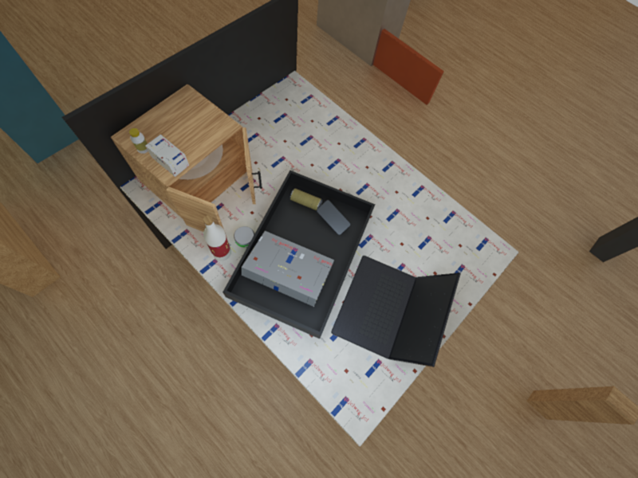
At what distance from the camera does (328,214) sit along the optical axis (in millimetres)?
1601

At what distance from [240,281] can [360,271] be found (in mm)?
484

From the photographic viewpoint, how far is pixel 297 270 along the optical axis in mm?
1442

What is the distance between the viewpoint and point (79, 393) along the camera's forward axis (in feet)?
6.301

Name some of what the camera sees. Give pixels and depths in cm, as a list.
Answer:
- bottle (138,140): 130.1 cm
- box (167,155): 128.7 cm
- can (305,199): 160.9 cm

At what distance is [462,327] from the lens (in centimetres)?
221.3

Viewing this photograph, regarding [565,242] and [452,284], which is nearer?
[452,284]

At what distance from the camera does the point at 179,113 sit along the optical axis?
4.745 feet

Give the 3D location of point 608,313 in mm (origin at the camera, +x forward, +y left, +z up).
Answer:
(2321, -1789, -460)

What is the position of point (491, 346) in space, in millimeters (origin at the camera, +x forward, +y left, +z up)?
(2183, -1002, -623)

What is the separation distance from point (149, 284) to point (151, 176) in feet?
3.313

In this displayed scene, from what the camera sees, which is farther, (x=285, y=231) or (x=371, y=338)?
(x=285, y=231)

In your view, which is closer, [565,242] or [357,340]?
[357,340]

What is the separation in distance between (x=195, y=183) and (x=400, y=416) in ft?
5.138

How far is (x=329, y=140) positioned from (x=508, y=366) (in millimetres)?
1615

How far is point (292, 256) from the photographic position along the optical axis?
1.476 metres

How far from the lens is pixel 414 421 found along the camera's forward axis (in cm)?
199.0

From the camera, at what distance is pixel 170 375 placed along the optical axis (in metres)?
1.988
